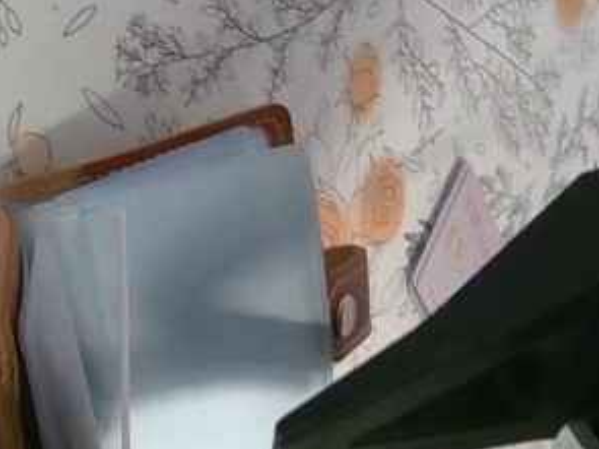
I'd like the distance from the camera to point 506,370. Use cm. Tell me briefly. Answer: Measured from the camera, point 506,370 is 19.7 cm away.
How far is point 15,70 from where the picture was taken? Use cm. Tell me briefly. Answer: From the viewpoint of this photo, point 15,70 is 16.4 cm away.
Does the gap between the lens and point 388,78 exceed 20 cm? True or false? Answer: true
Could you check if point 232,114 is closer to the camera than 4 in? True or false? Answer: false
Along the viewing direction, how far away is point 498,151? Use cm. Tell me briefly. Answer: Point 498,151 sits 36.0 cm from the camera.
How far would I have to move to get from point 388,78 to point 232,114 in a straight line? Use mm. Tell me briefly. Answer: From point 388,78 to point 232,114 it is 78 mm.
